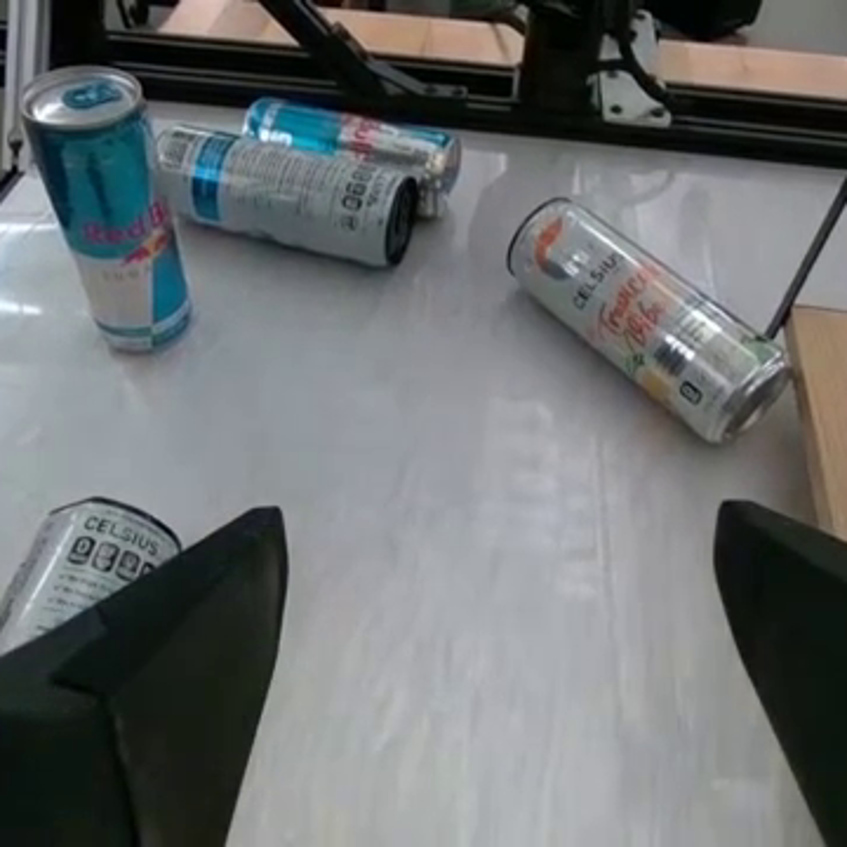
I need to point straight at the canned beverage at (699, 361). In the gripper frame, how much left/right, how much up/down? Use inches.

4.7 inches to the right, then 1.8 inches down

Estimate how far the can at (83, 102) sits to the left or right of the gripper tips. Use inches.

6.3 inches to the left

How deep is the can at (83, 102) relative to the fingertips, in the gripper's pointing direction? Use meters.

0.259 meters

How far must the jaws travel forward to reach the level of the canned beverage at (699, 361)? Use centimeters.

25.4 centimeters

